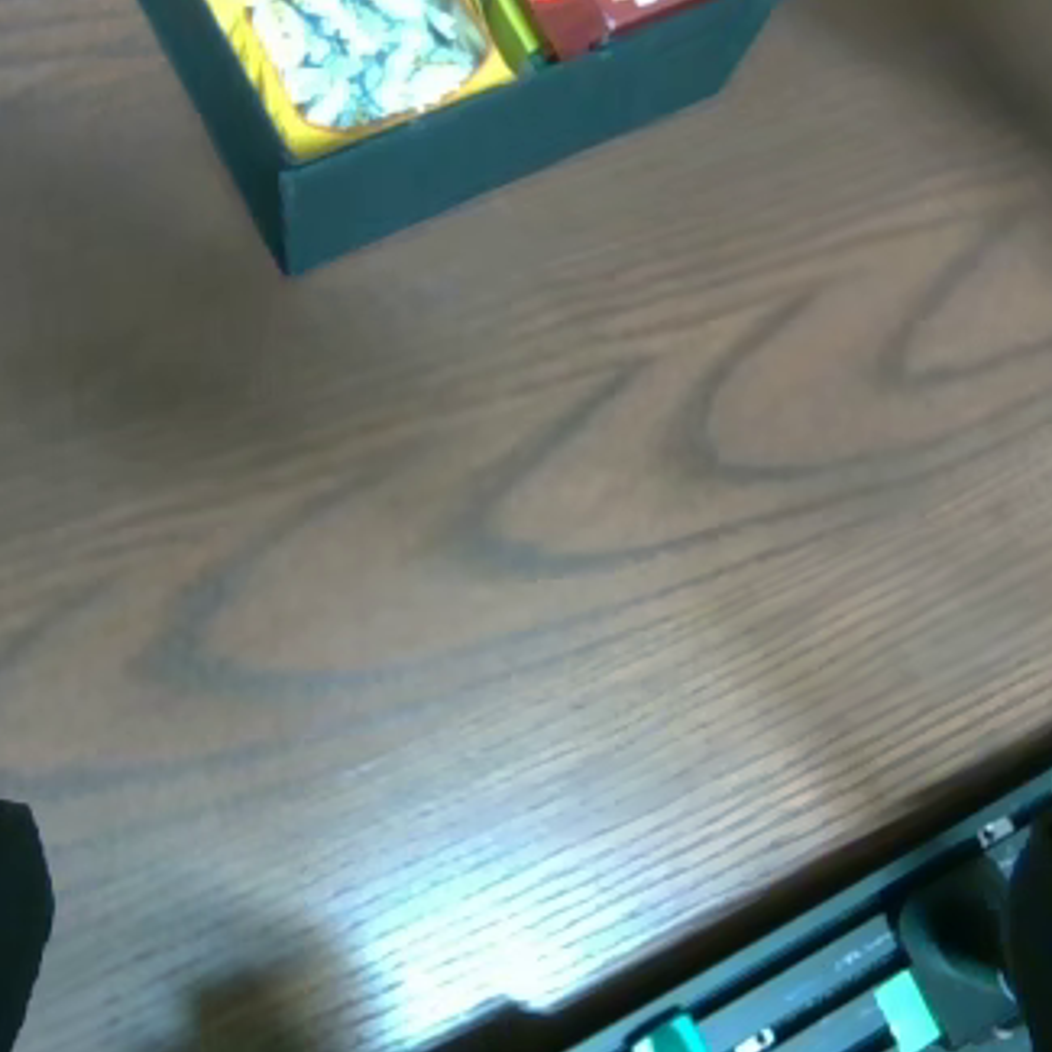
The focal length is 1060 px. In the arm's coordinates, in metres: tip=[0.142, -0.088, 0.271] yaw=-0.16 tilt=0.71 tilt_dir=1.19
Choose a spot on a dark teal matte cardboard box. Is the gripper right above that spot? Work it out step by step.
Dark teal matte cardboard box: at (328, 202)
Where the gripper would land: (362, 772)
Error right in the image ~ -0.022 m
Error up in the image ~ 0.188 m
Image right, in the arm's axes = (cos(yaw), sin(yaw)) = (cos(-0.16), sin(-0.16)) = (0.987, -0.159)
Image up, in the arm's axes = (-sin(yaw), cos(yaw)) = (0.159, 0.987)
Move = error right * image right + error up * image up = -0.022 * (0.987, -0.159) + 0.188 * (0.159, 0.987) = (0.008, 0.189) m
Target = tip + move = (0.142, -0.088) + (0.008, 0.189) = (0.150, 0.101) m
Length of the move = sqrt(0.008**2 + 0.189**2) = 0.189 m
Lined up (within 0.02 m)? 0.189 >= 0.02, so no
